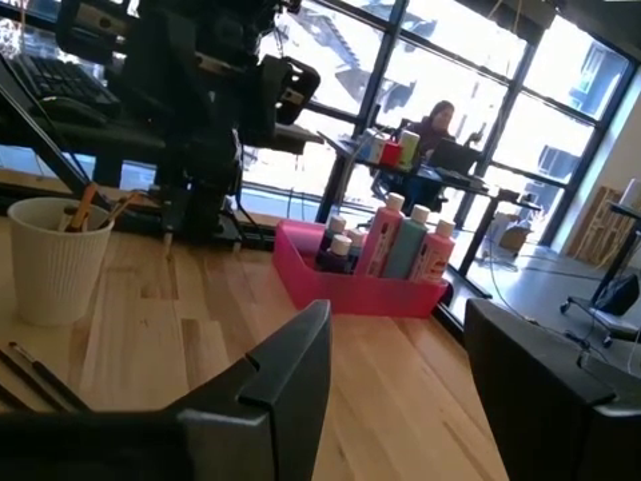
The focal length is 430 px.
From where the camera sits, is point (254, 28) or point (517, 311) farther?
point (517, 311)

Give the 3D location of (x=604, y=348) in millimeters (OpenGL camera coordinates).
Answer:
(2001, -761, -2859)

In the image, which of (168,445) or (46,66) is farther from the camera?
(46,66)

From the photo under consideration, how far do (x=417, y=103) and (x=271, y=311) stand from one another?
12.147 feet

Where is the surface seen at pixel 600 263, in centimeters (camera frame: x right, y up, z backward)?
(322.0, -27.0, -467.8)

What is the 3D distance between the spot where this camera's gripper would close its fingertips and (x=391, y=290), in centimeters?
54.8

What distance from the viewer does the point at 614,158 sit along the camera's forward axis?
428.8cm

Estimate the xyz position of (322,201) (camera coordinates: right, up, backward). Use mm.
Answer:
(21, 273, -3026)

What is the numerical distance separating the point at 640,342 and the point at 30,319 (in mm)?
3696

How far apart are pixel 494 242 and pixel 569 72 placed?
1847mm

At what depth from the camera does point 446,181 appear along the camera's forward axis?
102.15 inches

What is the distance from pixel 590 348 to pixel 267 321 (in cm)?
301.2

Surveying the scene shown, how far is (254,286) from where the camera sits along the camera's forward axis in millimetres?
640

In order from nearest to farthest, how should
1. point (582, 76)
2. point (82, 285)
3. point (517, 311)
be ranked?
point (82, 285) < point (517, 311) < point (582, 76)

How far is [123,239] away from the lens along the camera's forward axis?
2.147ft

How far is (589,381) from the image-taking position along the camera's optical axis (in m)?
0.060

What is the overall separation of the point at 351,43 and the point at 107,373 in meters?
3.648

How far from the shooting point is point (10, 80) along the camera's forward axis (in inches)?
24.95

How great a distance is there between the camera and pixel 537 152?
14.393 feet

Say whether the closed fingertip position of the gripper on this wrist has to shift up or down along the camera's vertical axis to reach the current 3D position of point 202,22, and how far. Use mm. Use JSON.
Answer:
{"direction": "up", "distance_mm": 175}

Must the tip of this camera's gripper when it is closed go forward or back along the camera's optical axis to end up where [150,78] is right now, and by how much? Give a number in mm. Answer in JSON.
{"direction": "forward", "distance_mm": 187}

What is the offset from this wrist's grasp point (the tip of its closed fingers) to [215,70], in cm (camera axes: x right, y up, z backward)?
(-9.9, 14.6, -22.5)

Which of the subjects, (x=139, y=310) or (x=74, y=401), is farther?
(x=139, y=310)

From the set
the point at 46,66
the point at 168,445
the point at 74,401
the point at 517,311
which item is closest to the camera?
the point at 168,445

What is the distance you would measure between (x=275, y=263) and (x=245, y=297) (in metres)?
0.122

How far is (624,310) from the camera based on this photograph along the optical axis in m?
3.227

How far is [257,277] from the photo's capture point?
2.193 ft
